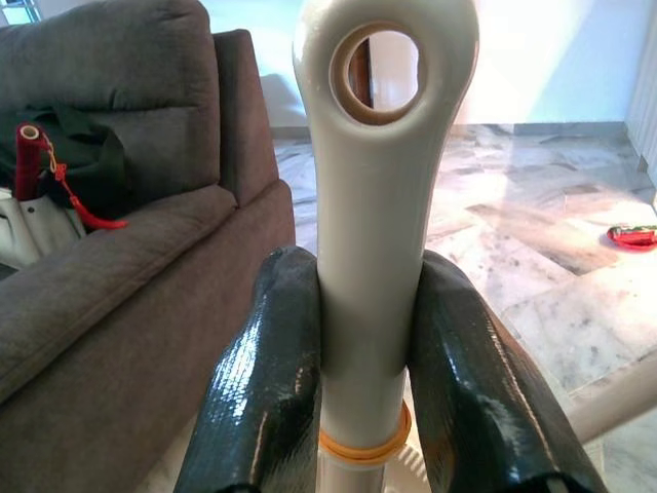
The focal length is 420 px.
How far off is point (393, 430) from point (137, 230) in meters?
0.777

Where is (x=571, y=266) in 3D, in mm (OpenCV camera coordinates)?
(776, 71, 1354)

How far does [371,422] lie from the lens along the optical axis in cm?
9.7

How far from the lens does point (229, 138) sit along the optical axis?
93.6cm

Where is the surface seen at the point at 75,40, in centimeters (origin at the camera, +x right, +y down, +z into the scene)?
(-52.1, -41.7, 86.3)

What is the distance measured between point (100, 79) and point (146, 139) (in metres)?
0.162

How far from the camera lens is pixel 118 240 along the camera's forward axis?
2.478 ft

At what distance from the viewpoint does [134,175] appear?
2.801ft

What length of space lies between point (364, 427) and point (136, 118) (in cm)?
92.2

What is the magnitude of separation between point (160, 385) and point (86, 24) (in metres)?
0.734

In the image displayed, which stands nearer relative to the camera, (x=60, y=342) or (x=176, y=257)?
(x=60, y=342)

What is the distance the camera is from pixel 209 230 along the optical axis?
86.8 centimetres

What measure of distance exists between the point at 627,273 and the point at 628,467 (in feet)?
2.244

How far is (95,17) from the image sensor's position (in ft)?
2.774

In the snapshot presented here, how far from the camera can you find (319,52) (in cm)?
6.2

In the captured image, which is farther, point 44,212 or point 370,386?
point 44,212

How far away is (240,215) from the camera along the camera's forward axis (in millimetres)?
959

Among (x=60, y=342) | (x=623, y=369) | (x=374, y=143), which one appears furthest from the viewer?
(x=623, y=369)

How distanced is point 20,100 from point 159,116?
41.4 cm

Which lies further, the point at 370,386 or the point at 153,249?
the point at 153,249

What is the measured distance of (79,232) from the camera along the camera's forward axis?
874mm

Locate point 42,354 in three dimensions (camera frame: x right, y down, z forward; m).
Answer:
(-0.391, 0.150, 0.572)

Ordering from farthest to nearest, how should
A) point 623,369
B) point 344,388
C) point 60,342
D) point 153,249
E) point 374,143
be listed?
1. point 623,369
2. point 153,249
3. point 60,342
4. point 344,388
5. point 374,143
